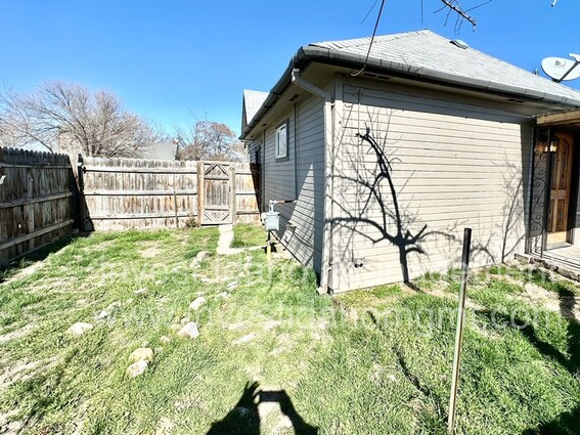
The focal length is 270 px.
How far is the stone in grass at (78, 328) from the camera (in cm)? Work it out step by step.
Opposite edges: (66, 332), (93, 325)
Real span ≈ 29.0 cm
Span in the image = √((93 - 66)² + (332 - 325)²) = 28 px
Distance from the camera = focal length · real span / span in the image = 270 · 29.0 / 28 = 279.6 cm
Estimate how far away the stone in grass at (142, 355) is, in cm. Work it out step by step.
Opposite edges: (128, 358), (154, 355)
Real span ≈ 24.1 cm
Span in the image = √((154 - 128)² + (358 - 355)²) = 26 px
Distance from the camera = focal length · real span / span in the image = 270 · 24.1 / 26 = 250.3 cm
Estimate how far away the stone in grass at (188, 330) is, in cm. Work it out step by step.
Opposite edges: (177, 333), (199, 333)
Real span ≈ 22.8 cm
Span in the image = 199 - 177 = 22 px
Distance from the camera = focal length · real span / span in the image = 270 · 22.8 / 22 = 279.8 cm
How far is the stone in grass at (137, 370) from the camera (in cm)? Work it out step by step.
Opposite edges: (126, 373), (148, 362)
Real span ≈ 21.3 cm
Span in the image = √((148 - 126)² + (373 - 362)²) = 25 px
Distance from the camera = focal length · real span / span in the image = 270 · 21.3 / 25 = 230.0 cm
